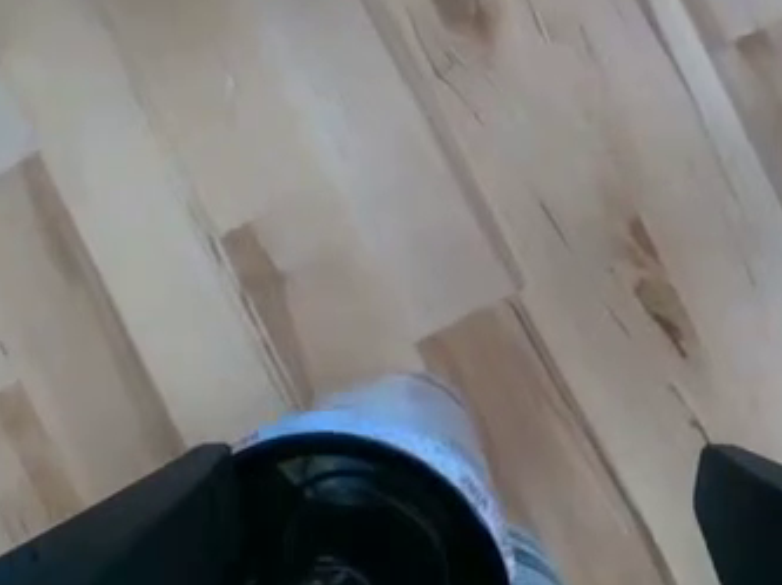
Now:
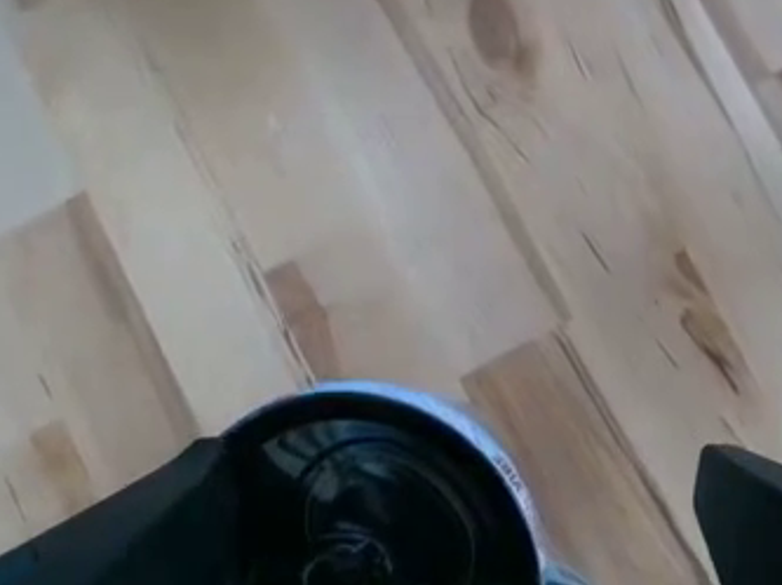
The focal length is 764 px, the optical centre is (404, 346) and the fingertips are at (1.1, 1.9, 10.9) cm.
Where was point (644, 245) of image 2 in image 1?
[600, 213]
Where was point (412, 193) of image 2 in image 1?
[368, 157]
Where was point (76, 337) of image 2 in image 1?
[31, 300]
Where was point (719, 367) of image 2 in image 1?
[669, 335]
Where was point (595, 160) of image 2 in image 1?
[553, 127]
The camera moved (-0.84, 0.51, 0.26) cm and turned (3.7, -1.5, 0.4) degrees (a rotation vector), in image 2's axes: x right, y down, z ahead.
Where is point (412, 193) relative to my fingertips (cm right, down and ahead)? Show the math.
Match in image 1: (368, 157)
Lens distortion: small
Without the rotation = (368, 157) rotated by (-3.7, 1.5, -0.4) degrees = (387, 209)
Shift in x = 387 - 412 = -25 px
Pixels from centre = 387 - 404 = -17 px
Depth = (focal length * move right - pixels from centre * move ahead) / shift = (764 * (-0.84) - (-17) * 0.26) / (-25) = (-641.76 - (-4.42)) / (-25) = -637.34 / (-25) = 25.5 cm
Right of the camera = (x - centre x) * depth / focal length = (412 - 404) * 25.5 / 764 = 0.3 cm
Down from the camera = (y - centre y) * depth / focal length = (193 - 346) * 25.5 / 764 = -5.1 cm
From the fingertips = (right, down, depth) - fingertips = (0.3, -5.1, 25.5) - (1.1, 1.9, 10.9) = (-0.8, -7.0, 14.6) cm
Is that point where the fingertips would close? no
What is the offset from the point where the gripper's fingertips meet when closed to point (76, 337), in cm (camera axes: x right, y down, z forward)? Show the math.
Match in image 1: (31, 300)
Lens distortion: small
Without the rotation = (31, 300) rotated by (-3.7, 1.5, -0.4) degrees = (56, 352)
Shift in x = 56 - 76 = -20 px
Pixels from centre = 56 - 404 = -348 px
Depth = (focal length * move right - pixels from centre * move ahead) / shift = (764 * (-0.84) - (-348) * 0.26) / (-20) = (-641.76 - (-90.48)) / (-20) = -551.28 / (-20) = 27.6 cm
Right of the camera = (x - centre x) * depth / focal length = (76 - 404) * 27.6 / 764 = -11.8 cm
Down from the camera = (y - centre y) * depth / focal length = (337 - 346) * 27.6 / 764 = -0.3 cm
From the fingertips = (right, down, depth) - fingertips = (-11.8, -0.3, 27.6) - (1.1, 1.9, 10.9) = (-12.9, -2.2, 16.7) cm
Is that point where the fingertips would close? no
